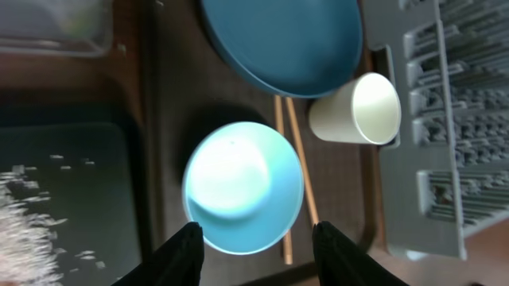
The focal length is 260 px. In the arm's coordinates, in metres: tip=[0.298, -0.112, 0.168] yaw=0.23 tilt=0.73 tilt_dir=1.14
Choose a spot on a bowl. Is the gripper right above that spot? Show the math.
Bowl: at (242, 189)
Going straight down, the gripper lands at: (167, 194)
Offset right in the image ~ 0.079 m
Offset up in the image ~ 0.003 m
Image right, in the arm's axes = (cos(yaw), sin(yaw)) = (cos(0.23), sin(0.23)) = (0.974, 0.228)
Image up, in the arm's axes = (-sin(yaw), cos(yaw)) = (-0.228, 0.974)
Move = offset right * image right + offset up * image up = 0.079 * (0.974, 0.228) + 0.003 * (-0.228, 0.974) = (0.076, 0.021) m
Goal = tip + move = (0.298, -0.112) + (0.076, 0.021) = (0.374, -0.091) m
Length of the move = sqrt(0.076**2 + 0.021**2) = 0.079 m
Lined up (within 0.02 m)? 0.079 >= 0.02, so no
